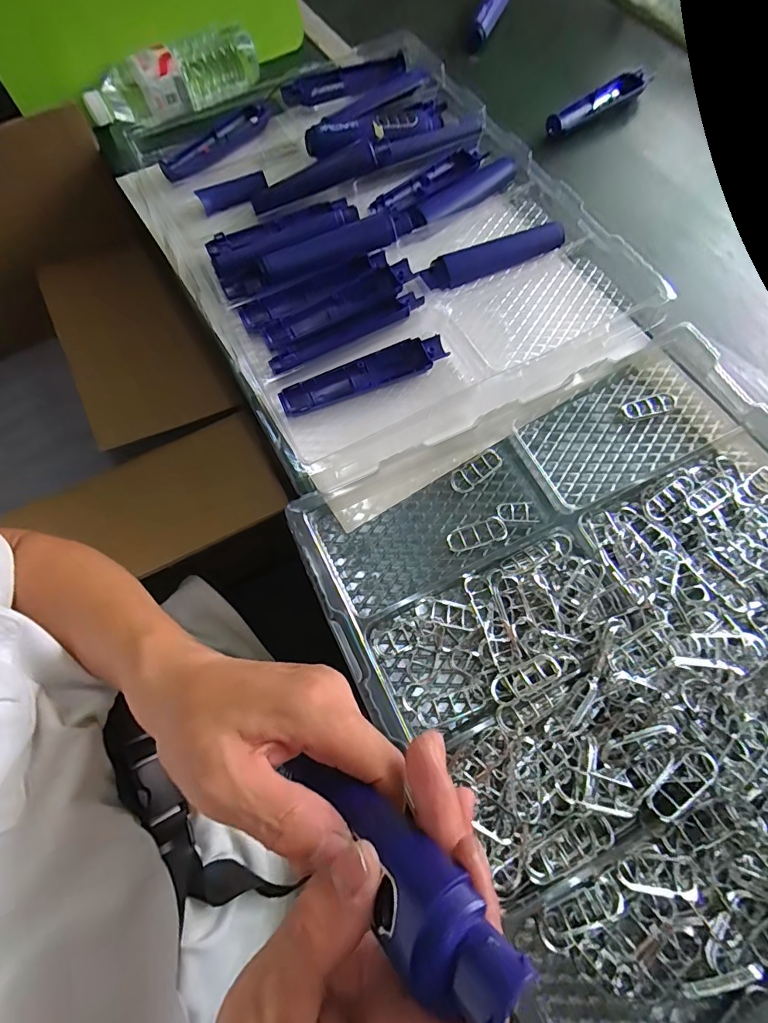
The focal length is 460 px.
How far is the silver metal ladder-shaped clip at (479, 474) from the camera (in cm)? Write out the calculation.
Edge pixels: (452, 488), (500, 456)
Real span ≈ 5.3 cm
Span in pixels = √((500 - 452)² + (488 - 456)²) = 58 px
Distance = focal length × real span / span in pixels = 460 × 5.3 / 58 = 42.0 cm
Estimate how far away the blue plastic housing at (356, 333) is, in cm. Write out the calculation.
Edge pixels: (270, 367), (424, 297)
Real span ≈ 17.3 cm
Span in pixels = √((424 - 270)² + (367 - 297)²) = 169 px
Distance = focal length × real span / span in pixels = 460 × 17.3 / 169 = 47.1 cm
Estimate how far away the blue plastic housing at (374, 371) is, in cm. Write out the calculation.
Edge pixels: (281, 405), (443, 346)
Real span ≈ 17.1 cm
Span in pixels = √((443 - 281)² + (405 - 346)²) = 172 px
Distance = focal length × real span / span in pixels = 460 × 17.1 / 172 = 45.7 cm
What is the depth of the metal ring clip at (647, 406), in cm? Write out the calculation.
Edge pixels: (620, 415), (676, 400)
Real span ≈ 5.5 cm
Span in pixels = √((676 - 620)² + (415 - 400)²) = 58 px
Distance = focal length × real span / span in pixels = 460 × 5.5 / 58 = 43.6 cm
